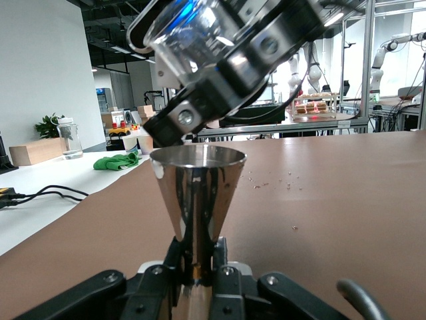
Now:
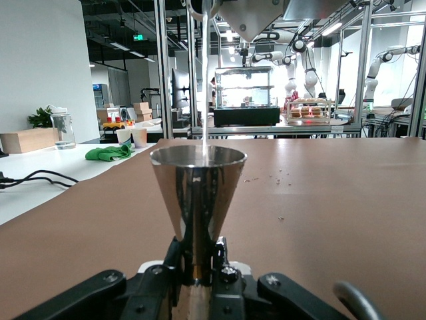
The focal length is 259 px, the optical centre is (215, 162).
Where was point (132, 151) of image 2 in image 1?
[139, 158]
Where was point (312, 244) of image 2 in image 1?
[327, 255]
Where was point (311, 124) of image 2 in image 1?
[317, 120]
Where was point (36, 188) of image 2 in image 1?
[47, 203]
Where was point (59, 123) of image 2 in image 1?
[66, 132]
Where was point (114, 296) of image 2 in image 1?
on the gripper
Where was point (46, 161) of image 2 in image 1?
[55, 172]
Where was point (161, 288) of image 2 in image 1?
on the gripper
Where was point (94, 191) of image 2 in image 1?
[105, 204]
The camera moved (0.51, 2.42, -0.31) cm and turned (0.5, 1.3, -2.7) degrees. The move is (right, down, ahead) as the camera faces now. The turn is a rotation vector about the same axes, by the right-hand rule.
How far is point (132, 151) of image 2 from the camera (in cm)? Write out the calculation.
Same point in image 1: (139, 158)
Lens distortion: small
With the camera's turn undone = (139, 158) rotated by (-0.5, -1.3, 2.7) degrees = (133, 157)
Parallax in y = 157 - 151 = 6 px, too small to triangulate
Depth ≈ 111.2 cm
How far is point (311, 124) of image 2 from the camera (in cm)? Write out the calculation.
Same point in image 1: (317, 120)
Lens distortion: small
With the camera's turn undone = (317, 120) rotated by (-0.5, -1.3, 2.7) degrees = (312, 127)
Parallax in y = 127 - 124 = 3 px, too small to triangulate
Depth ≈ 186.3 cm
